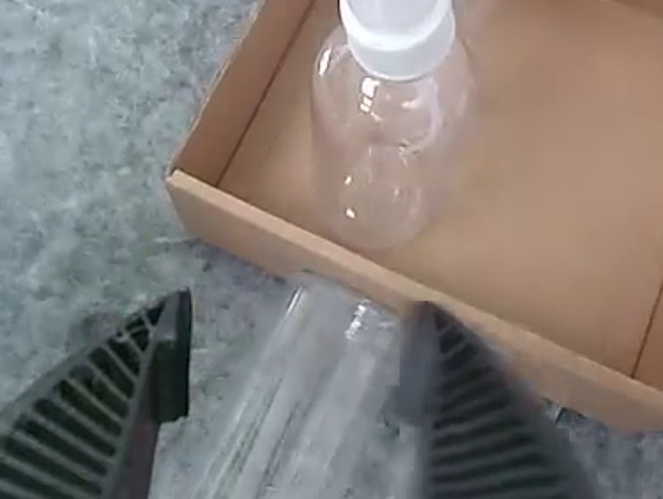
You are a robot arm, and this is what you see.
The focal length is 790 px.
Has point (326, 243) got more than 11 centimetres of space between it and the camera? Answer in JSON.
Answer: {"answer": true}
Could you estimate how far point (281, 232) is from the camera in centimeters? Answer in JSON.
Answer: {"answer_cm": 21.8}
From where this photo was taken, how far away is point (333, 45) in centimeters? Answer in JSON.
Answer: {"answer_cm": 19.8}
how far away is point (18, 368) from the camera in this shot
Measure in centimeters. Answer in JSON.
Answer: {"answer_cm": 26.2}
